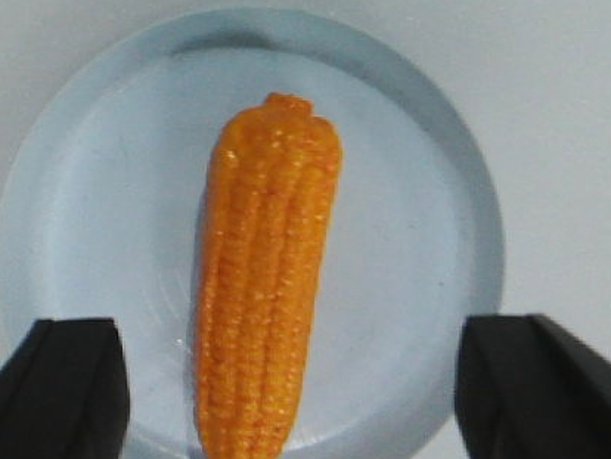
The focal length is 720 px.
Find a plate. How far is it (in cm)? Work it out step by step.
Location: (99, 208)
Edges: (102, 55), (410, 454)
Span in pixels = sqrt((410 - 102)^2 + (454 - 55)^2) = 504 px
True span ≈ 19.1 cm
Distance from the camera = focal length * true span / span in pixels = 720 * 19.1 / 504 = 27.3 cm
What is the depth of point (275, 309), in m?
0.236
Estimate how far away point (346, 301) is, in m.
0.277
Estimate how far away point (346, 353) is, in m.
0.277
